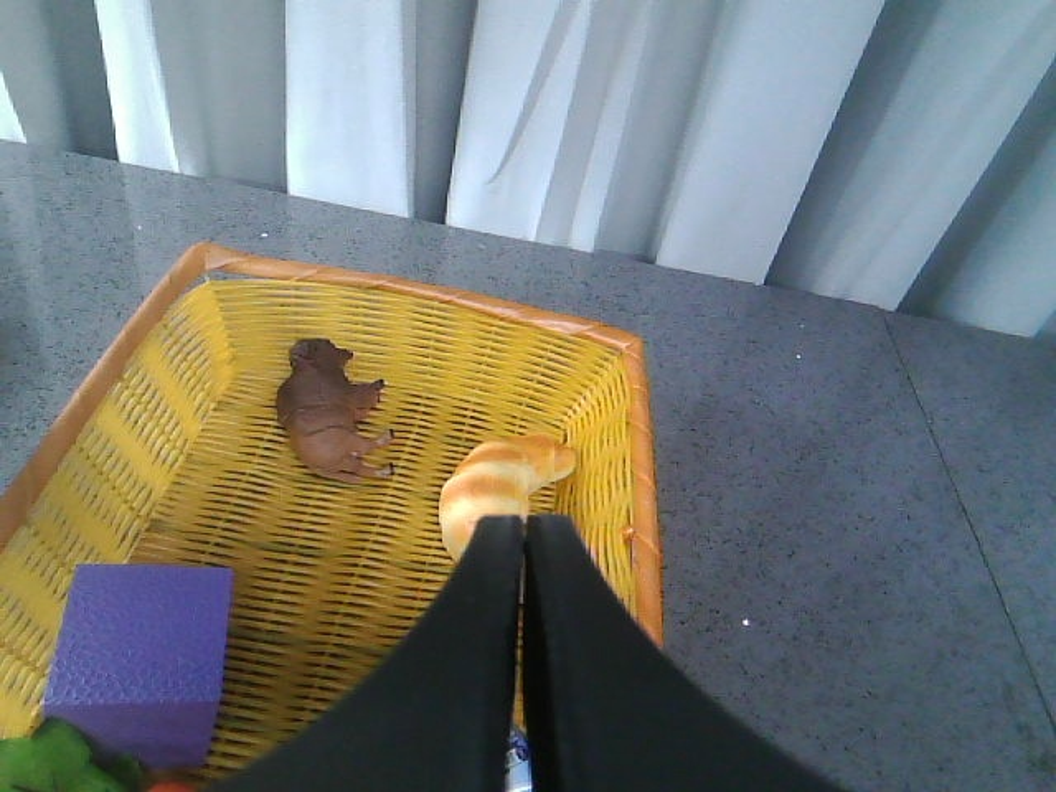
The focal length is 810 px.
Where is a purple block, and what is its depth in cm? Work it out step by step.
Position in the image: (137, 667)
Opposite edges: (58, 637), (222, 675)
Size in pixels = √((222 − 58)² + (675 − 637)²) = 168 px
True size ≈ 6.2 cm
Depth = focal length × true size / size in pixels = 810 × 6.2 / 168 = 29.9 cm
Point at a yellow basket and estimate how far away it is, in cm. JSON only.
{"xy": [167, 462], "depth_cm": 44.0}
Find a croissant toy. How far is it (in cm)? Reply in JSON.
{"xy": [500, 474], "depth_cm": 44.5}
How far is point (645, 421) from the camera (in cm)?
47.0
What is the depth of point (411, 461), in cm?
48.8
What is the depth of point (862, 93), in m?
0.597
